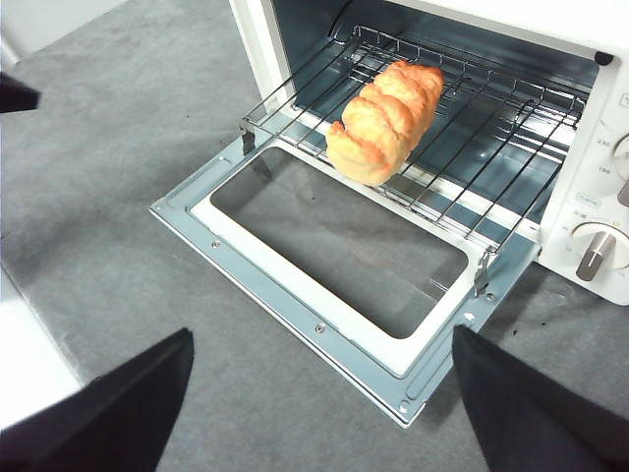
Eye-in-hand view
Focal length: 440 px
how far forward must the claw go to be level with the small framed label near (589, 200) 14.5 cm.
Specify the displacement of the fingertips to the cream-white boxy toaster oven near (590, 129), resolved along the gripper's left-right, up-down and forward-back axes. Right: 13.7 cm, then up: 4.0 cm, then forward: 12.9 cm.
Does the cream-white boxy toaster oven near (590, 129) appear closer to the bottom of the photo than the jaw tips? No.
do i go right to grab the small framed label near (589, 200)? Yes.
